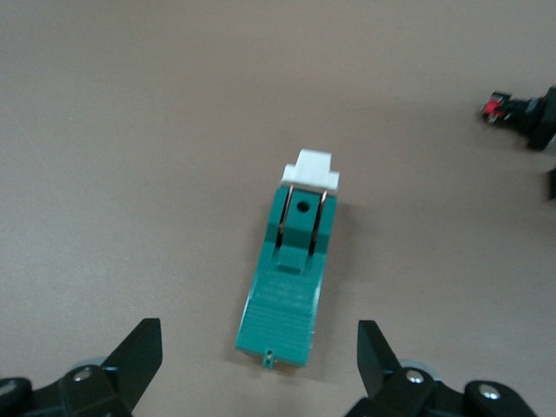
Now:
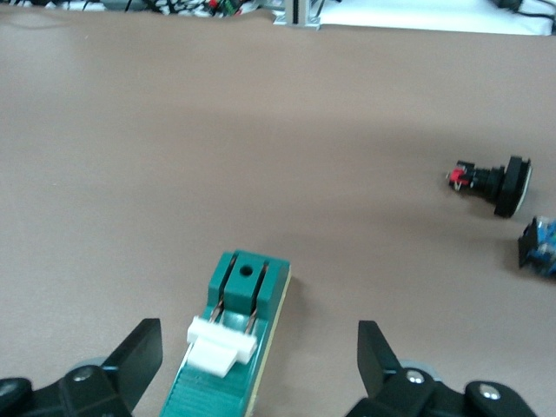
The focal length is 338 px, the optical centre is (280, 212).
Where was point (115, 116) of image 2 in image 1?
[120, 39]
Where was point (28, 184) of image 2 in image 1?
[40, 118]
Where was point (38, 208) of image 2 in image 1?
[59, 145]
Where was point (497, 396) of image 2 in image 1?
on the gripper
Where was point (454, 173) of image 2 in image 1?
[490, 105]
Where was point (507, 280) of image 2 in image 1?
[537, 211]
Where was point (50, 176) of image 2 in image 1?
[63, 109]
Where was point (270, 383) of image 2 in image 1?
[325, 309]
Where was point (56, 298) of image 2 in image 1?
[101, 236]
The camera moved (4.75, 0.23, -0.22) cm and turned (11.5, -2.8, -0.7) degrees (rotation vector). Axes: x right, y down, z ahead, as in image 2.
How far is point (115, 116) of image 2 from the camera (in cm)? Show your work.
In image 1: (120, 39)
Lens distortion: small
Corrected for the turn = (120, 39) rotated by (-11.5, 2.8, 0.7) degrees = (152, 119)
Shift in x = 152 - 115 = 37 px
Pixels from centre = 152 - 280 = -128 px
Depth = (focal length * move right - pixels from centre * move ahead) / shift = (338 * 4.75 - (-128) * (-0.22)) / 37 = (1605.5 - 28.16) / 37 = 1577.34 / 37 = 42.6 cm
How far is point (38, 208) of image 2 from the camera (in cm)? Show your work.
In image 1: (59, 145)
Lens distortion: small
Corrected for the turn = (59, 145) rotated by (-11.5, 2.8, 0.7) degrees = (86, 212)
Shift in x = 86 - 38 = 48 px
Pixels from centre = 86 - 280 = -194 px
Depth = (focal length * move right - pixels from centre * move ahead) / shift = (338 * 4.75 - (-194) * (-0.22)) / 48 = (1605.5 - 42.68) / 48 = 1562.82 / 48 = 32.6 cm
